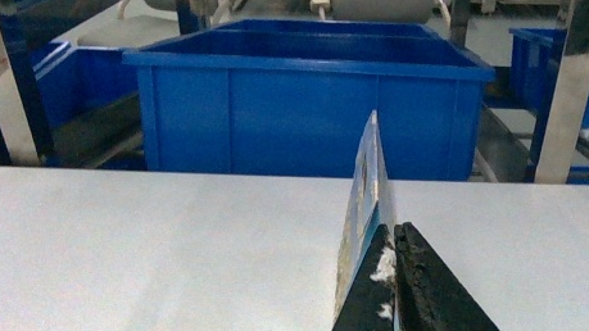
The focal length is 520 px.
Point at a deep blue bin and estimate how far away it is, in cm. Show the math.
Location: (236, 101)
Edge pixels: (141, 94), (480, 104)
Size in the image = √((480 - 141)² + (104 - 94)²) = 339 px
Physical size ≈ 43.0 cm
Distance from the camera = focal length · physical size / size in the image = 520 · 43.0 / 339 = 66.0 cm
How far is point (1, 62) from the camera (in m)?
0.572
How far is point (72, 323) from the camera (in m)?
0.414
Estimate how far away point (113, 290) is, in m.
0.447
